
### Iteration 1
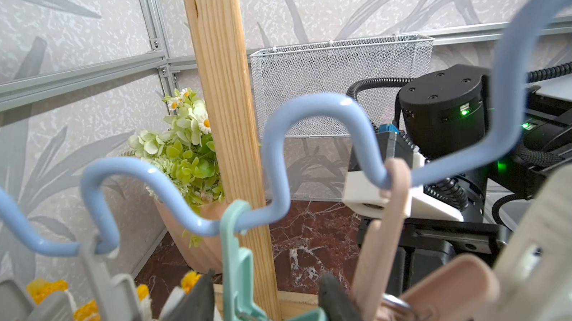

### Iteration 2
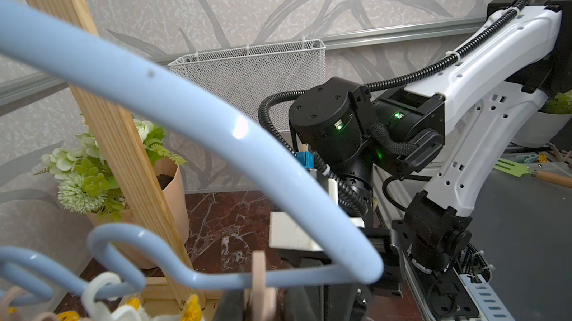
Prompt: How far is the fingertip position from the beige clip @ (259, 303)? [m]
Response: ~0.022 m

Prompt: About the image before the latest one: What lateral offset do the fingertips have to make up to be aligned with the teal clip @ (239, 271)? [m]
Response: left by 0.010 m

